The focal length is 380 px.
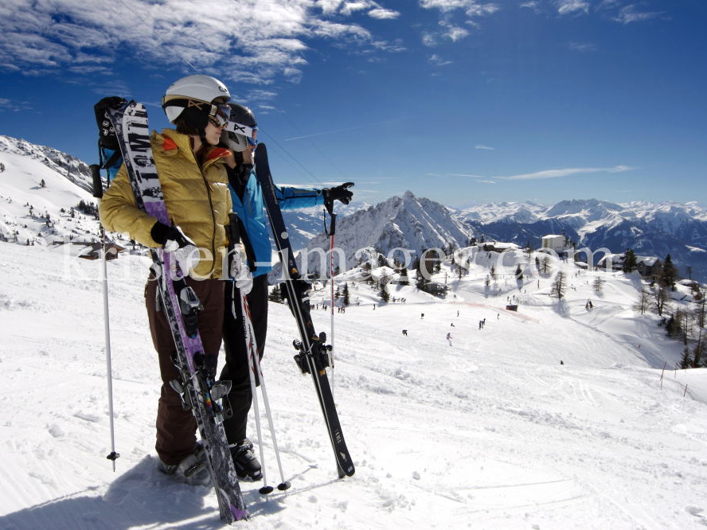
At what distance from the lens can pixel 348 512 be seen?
9.16 ft

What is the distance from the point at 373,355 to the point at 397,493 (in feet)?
40.6

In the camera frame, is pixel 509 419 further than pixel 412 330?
No

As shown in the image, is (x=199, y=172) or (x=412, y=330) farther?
(x=412, y=330)

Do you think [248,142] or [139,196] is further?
[248,142]

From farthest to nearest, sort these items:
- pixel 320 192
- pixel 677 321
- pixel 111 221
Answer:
pixel 677 321
pixel 320 192
pixel 111 221

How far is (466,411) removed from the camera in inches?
385

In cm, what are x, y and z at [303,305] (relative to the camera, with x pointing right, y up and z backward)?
(-48, -39, -360)

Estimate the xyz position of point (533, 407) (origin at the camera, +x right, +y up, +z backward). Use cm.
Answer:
(540, -432, -1163)

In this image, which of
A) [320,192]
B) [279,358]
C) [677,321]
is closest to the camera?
[320,192]

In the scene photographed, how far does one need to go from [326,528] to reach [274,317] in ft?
59.4

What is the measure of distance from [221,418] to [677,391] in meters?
23.1

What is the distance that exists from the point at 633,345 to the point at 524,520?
49856 millimetres

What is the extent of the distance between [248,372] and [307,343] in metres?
0.68

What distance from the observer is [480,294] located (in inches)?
3049

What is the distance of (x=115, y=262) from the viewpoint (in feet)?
90.4

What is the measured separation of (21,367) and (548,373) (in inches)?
756

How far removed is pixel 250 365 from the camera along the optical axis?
295 cm

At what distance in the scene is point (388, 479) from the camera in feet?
11.5

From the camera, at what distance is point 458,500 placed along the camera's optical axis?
3395 mm

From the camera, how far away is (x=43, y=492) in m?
2.27

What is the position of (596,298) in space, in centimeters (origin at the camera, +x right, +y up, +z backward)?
(4101, -574, -6558)

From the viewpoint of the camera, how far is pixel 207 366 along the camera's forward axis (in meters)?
2.51
